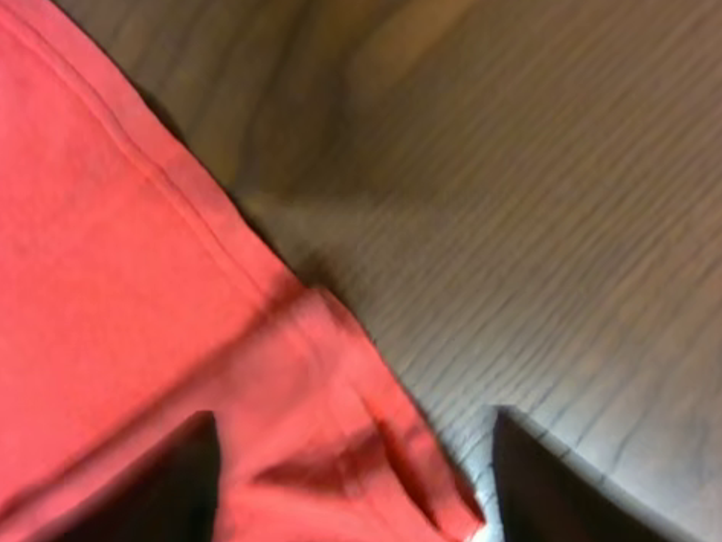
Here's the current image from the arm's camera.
- depth at point (x=110, y=327) (metres): 0.171
- point (x=457, y=519) z distance from camera (metres): 0.183
- depth to point (x=23, y=315) (metres): 0.174
